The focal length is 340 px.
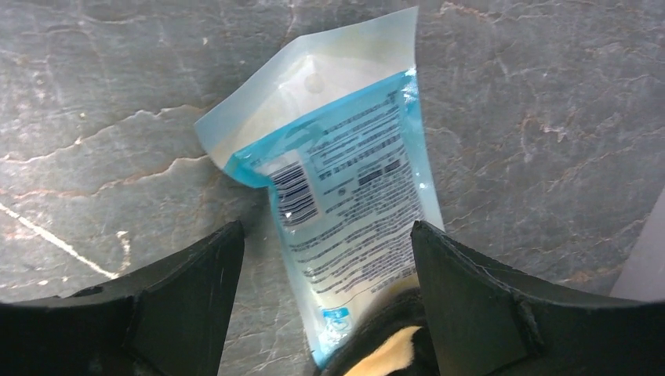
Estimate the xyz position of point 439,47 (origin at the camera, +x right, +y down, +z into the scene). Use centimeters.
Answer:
(5.0, -6.6, 15.7)

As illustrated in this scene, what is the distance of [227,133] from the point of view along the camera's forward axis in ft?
0.43

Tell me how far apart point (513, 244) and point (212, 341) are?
0.19m

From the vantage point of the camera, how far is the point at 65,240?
132mm

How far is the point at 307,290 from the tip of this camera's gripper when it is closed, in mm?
34

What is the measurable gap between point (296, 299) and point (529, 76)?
0.17 m

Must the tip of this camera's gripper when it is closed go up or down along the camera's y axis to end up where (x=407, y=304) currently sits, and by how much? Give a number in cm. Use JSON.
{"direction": "down", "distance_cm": 4.5}

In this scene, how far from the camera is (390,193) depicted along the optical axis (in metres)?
0.15

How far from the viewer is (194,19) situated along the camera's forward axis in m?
0.12

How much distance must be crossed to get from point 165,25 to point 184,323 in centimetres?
10.1

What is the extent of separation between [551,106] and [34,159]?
244mm

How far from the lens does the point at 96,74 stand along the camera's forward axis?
0.12 meters

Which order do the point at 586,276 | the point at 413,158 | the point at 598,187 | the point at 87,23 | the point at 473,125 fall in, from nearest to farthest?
the point at 87,23 < the point at 413,158 < the point at 473,125 < the point at 598,187 < the point at 586,276

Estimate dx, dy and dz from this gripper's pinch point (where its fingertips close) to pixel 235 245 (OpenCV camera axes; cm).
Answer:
(-3.6, 0.6, -1.6)

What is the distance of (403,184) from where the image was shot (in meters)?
0.16

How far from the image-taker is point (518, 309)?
0.07 meters

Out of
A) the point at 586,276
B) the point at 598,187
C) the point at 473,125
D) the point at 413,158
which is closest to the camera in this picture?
the point at 413,158

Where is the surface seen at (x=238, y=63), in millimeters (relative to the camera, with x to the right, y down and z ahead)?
(-36, -49, 132)

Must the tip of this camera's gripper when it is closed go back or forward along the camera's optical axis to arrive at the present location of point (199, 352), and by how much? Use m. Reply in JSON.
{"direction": "back", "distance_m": 0.052}

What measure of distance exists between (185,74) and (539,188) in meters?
0.20

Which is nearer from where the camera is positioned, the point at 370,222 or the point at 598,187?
the point at 370,222

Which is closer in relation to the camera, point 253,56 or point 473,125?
point 253,56

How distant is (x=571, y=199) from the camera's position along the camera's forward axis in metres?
0.22

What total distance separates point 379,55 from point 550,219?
0.17 m

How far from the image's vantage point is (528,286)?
78 millimetres

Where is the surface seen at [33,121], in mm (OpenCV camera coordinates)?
(-103, -23, 117)

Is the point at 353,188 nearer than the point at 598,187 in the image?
Yes
